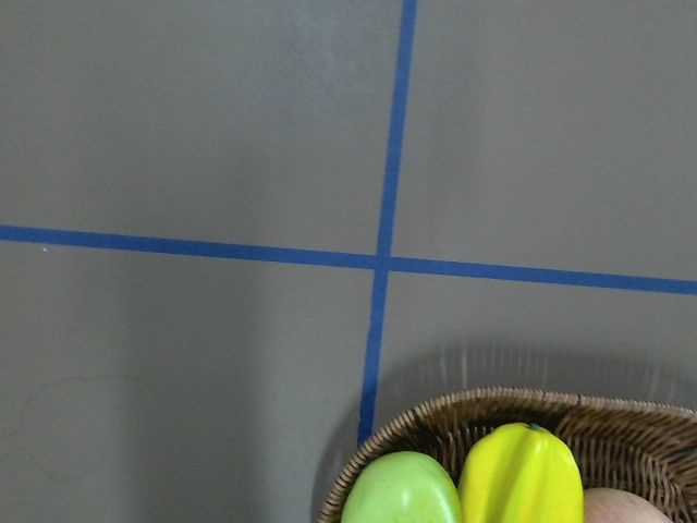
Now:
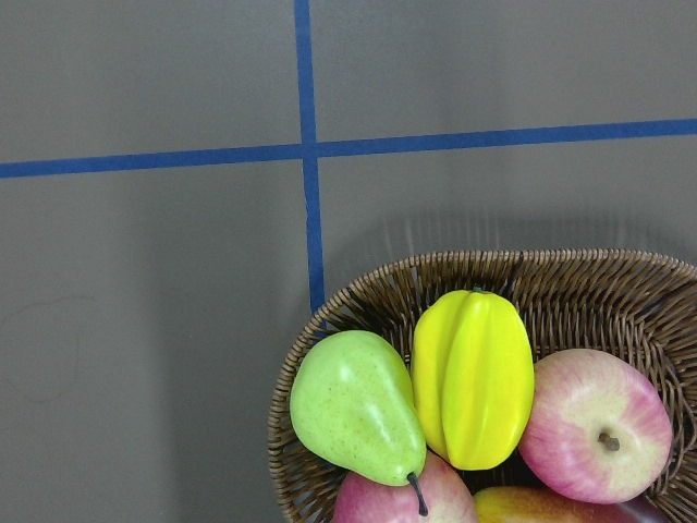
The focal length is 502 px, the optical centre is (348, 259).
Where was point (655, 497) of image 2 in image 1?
out of view
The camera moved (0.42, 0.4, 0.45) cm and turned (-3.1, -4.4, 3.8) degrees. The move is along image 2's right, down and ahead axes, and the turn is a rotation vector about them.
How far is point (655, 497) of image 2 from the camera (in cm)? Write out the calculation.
Match in image 1: out of view, so can't triangulate
Estimated depth ≈ 32.6 cm
